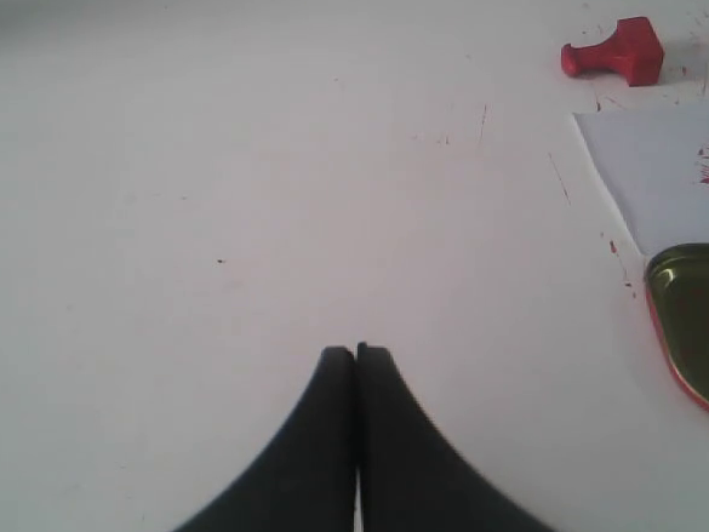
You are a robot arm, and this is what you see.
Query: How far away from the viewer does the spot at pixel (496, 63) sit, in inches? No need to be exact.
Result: Approx. 15in
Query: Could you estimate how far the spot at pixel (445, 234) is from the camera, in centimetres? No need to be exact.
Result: Approx. 29cm
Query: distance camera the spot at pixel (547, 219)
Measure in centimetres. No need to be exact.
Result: Approx. 29cm
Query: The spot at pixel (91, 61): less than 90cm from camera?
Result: Yep
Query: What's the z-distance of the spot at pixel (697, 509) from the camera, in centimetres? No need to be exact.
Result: Approx. 21cm
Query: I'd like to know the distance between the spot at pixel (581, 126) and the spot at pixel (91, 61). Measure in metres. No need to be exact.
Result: Approx. 0.32m
